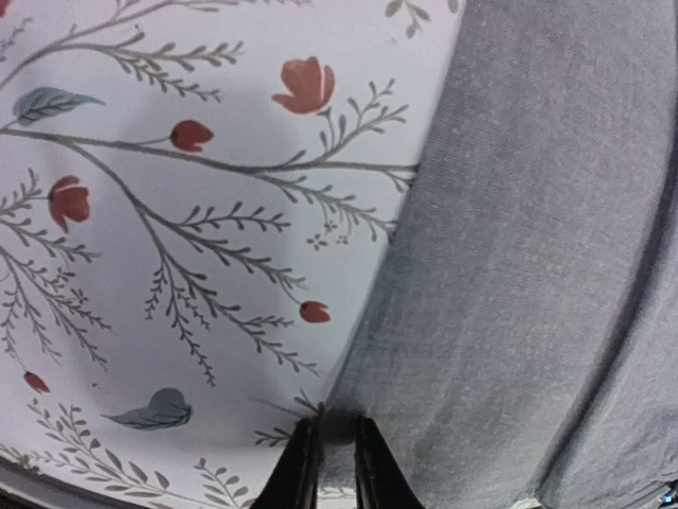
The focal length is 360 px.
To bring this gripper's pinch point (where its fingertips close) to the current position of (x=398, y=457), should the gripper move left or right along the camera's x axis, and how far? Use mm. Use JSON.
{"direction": "right", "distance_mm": 20}

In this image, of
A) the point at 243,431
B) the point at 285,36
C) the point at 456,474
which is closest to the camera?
the point at 285,36

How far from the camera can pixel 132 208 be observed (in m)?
0.067

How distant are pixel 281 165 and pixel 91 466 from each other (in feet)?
0.375

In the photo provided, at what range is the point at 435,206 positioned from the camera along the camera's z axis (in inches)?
3.11

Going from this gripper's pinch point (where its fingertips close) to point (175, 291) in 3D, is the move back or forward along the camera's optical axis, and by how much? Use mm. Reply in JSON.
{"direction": "back", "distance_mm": 20}

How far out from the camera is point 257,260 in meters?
0.076

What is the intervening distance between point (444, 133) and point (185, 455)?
0.112 meters

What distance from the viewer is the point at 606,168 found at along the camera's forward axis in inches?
3.36

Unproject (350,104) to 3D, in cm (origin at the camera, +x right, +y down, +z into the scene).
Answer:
(0.3, -2.9, 6.9)

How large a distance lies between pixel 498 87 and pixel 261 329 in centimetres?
7.9

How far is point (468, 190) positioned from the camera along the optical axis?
79 mm

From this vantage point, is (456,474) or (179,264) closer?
(179,264)

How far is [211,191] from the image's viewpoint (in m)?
0.069

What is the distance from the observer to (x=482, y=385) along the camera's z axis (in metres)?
0.100

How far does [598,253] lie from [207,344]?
0.117 metres

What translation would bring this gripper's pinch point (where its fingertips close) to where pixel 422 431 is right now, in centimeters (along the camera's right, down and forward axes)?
(2.7, 0.4, 0.7)

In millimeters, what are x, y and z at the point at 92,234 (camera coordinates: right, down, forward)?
(-53, -3, 67)

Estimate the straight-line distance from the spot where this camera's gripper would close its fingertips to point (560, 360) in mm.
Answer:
80

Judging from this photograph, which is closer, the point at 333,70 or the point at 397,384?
the point at 333,70

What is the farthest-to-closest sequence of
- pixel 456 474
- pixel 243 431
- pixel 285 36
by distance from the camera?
1. pixel 456 474
2. pixel 243 431
3. pixel 285 36

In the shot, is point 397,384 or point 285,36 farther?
point 397,384

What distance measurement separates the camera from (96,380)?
0.077m

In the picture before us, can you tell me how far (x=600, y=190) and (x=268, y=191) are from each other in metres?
0.094

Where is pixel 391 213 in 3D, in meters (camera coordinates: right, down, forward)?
(0.012, -0.008, 0.078)

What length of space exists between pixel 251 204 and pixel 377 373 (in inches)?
2.12

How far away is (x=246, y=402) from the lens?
8.7 cm
